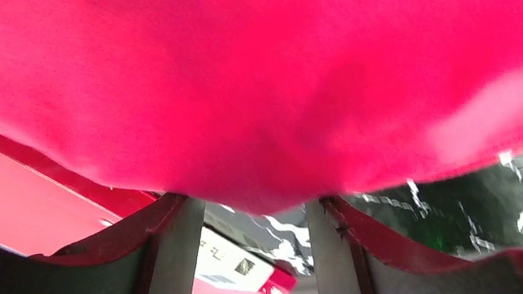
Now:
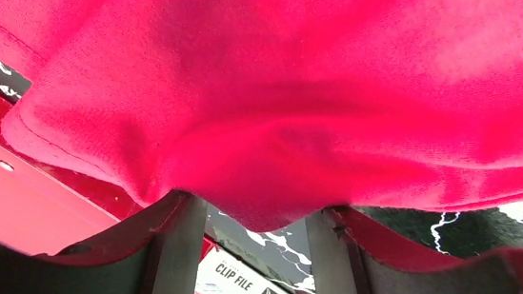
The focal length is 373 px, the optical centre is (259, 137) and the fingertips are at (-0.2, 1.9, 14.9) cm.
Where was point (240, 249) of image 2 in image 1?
[211, 218]
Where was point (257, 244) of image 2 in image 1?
[228, 211]
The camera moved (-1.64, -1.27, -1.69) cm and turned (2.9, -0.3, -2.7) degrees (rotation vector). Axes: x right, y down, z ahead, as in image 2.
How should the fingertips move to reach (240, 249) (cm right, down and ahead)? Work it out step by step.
Same point in image 1: (211, 218)
Lens distortion: small
Corrected for the turn = (211, 218) rotated by (-2.9, 0.3, 2.7) degrees = (208, 236)
Shift in x = 208 - 240 = -32 px
Pixels from centre = 208 - 259 = -51 px
Depth = (focal length * move right - pixels from centre * move ahead) / shift = (373 * (-1.64) - (-51) * (-1.69)) / (-32) = (-611.72 - 86.19) / (-32) = -697.91 / (-32) = 21.8 cm
Right of the camera = (x - centre x) * depth / focal length = (240 - 259) * 21.8 / 373 = -1.1 cm
Down from the camera = (y - centre y) * depth / focal length = (249 - 137) * 21.8 / 373 = 6.5 cm
Offset = (right, down, depth) - fingertips = (-1.1, 6.5, 21.8) - (-0.2, 1.9, 14.9) = (-0.9, 4.6, 6.9) cm
Between the fingers? no
